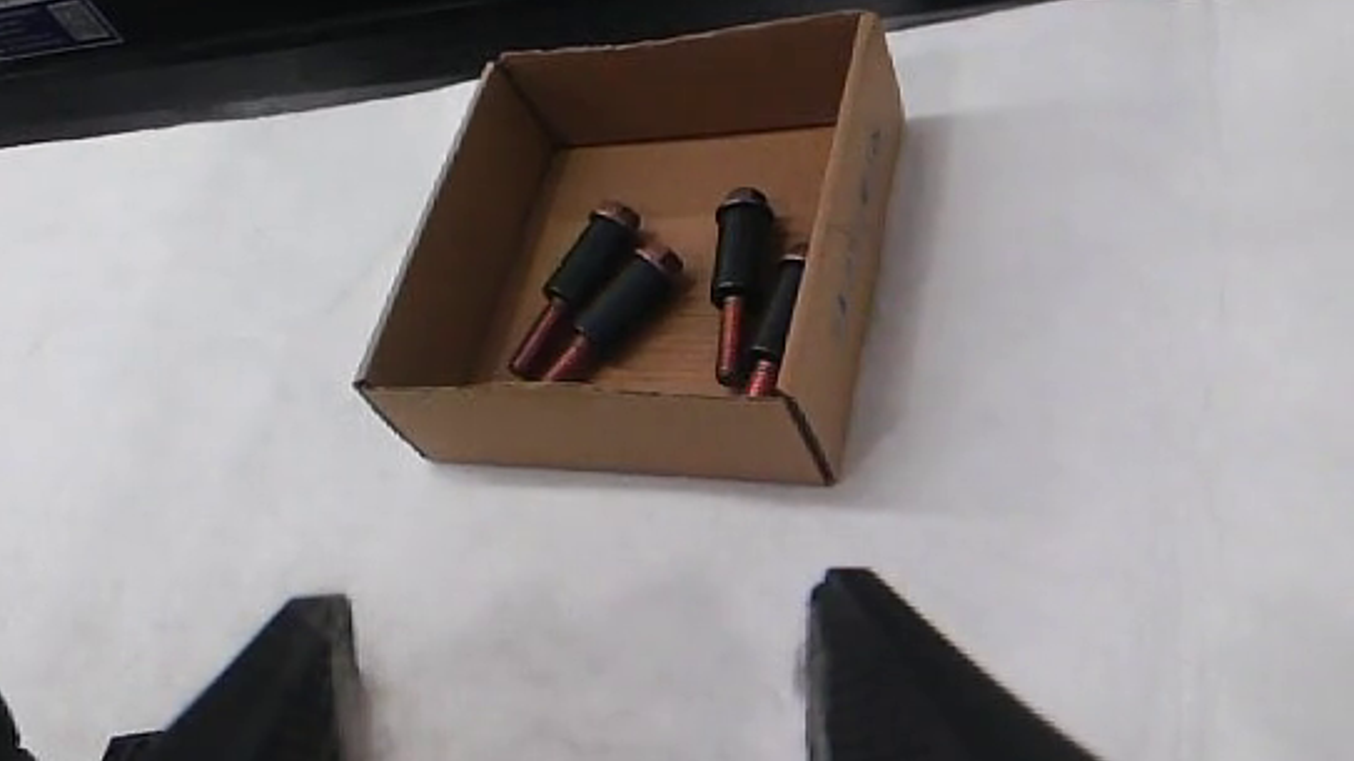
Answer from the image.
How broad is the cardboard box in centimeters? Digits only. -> 15.4
